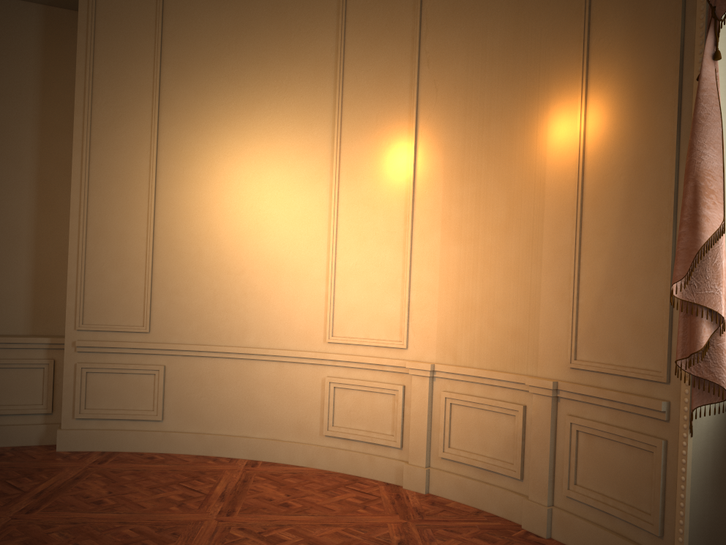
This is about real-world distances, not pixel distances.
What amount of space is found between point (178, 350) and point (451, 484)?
247 cm

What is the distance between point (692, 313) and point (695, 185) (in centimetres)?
54

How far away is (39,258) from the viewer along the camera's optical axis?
18.8ft

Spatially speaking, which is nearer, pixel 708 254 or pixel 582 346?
pixel 708 254

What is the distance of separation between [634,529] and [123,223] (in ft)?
14.2

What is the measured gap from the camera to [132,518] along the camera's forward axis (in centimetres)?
370

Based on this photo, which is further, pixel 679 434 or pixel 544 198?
pixel 544 198

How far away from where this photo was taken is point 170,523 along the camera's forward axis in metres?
3.64

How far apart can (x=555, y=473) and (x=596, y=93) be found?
6.97 ft

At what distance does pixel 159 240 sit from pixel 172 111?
1.05m

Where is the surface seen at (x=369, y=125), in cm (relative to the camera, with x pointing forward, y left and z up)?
(491, -5, 109)

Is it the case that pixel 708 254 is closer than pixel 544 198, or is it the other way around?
pixel 708 254

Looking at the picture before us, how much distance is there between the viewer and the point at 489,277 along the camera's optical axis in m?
4.14

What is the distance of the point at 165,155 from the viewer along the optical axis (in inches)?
213

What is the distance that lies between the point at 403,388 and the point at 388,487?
0.69 m

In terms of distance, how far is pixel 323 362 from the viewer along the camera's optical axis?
16.3 feet

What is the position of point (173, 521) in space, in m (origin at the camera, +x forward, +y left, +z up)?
(3.66, 1.07, -1.41)

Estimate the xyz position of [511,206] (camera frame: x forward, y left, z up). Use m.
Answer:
(4.04, -0.93, 0.41)

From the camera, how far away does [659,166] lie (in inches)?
121

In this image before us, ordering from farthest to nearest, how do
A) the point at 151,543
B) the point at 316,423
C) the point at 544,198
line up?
1. the point at 316,423
2. the point at 544,198
3. the point at 151,543

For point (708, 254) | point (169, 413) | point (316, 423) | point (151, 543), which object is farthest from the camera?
point (169, 413)

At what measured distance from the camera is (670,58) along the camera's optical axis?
3.07m

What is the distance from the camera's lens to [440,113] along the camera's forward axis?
4530mm
